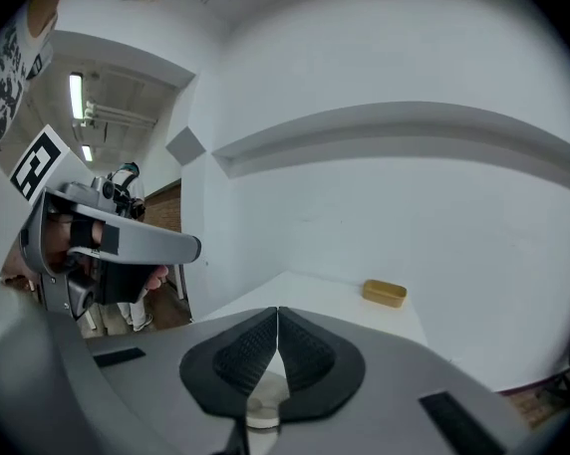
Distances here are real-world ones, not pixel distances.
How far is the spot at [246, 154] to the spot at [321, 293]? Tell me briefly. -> Straight line: 37.3 inches.
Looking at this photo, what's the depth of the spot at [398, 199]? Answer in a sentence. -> Its depth is about 21.3 inches.
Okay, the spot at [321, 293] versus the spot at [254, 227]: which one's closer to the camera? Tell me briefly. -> the spot at [321, 293]
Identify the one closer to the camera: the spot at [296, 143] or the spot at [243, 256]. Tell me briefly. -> The spot at [296, 143].
